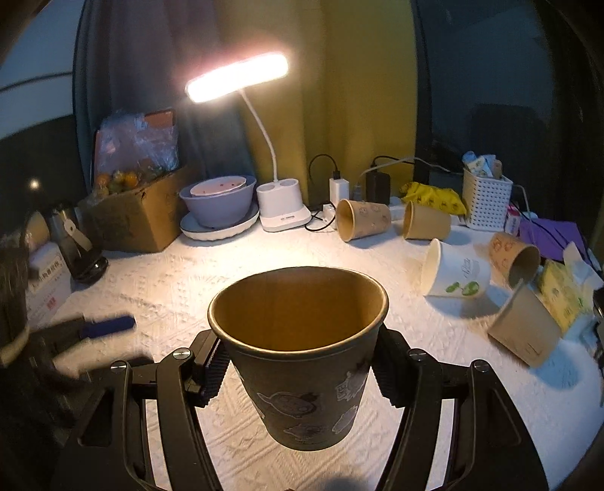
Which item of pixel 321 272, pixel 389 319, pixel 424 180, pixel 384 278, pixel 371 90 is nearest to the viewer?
pixel 321 272

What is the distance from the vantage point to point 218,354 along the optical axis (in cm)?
8.2

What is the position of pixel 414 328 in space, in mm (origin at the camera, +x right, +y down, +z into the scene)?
(125, 87, 222)

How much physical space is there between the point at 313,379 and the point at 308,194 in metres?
0.462

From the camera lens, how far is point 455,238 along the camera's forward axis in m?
0.369

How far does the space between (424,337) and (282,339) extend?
0.571ft

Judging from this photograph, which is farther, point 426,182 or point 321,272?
point 426,182

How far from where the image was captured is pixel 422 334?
212mm

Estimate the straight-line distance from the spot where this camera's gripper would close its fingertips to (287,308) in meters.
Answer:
0.015

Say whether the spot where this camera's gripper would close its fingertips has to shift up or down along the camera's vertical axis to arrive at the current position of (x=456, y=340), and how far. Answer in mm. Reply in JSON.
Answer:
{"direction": "down", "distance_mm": 62}

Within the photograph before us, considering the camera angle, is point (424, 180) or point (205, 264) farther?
point (424, 180)

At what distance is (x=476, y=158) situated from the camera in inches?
13.94

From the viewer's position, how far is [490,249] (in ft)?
0.917

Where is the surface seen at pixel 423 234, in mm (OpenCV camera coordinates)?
(209, -23, 355)

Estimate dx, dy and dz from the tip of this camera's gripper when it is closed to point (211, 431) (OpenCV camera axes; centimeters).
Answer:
(-7.5, 11.7, 1.1)

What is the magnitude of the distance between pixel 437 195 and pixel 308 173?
0.273 metres

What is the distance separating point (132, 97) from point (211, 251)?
1.570ft

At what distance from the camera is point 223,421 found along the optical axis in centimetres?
15.0

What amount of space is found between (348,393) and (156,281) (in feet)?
1.146

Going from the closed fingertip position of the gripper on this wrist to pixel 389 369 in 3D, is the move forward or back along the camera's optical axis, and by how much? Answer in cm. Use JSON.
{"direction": "back", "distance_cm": 5.6}

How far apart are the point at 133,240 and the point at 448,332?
1.766 ft

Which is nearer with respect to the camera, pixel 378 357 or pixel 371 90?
pixel 378 357

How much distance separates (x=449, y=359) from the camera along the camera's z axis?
177 mm

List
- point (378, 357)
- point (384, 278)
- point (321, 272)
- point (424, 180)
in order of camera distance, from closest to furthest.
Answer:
point (378, 357) < point (321, 272) < point (384, 278) < point (424, 180)

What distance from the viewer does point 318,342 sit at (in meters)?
0.119

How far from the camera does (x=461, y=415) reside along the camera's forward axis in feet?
0.158

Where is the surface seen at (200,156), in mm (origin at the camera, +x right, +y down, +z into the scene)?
(-248, -229, 513)
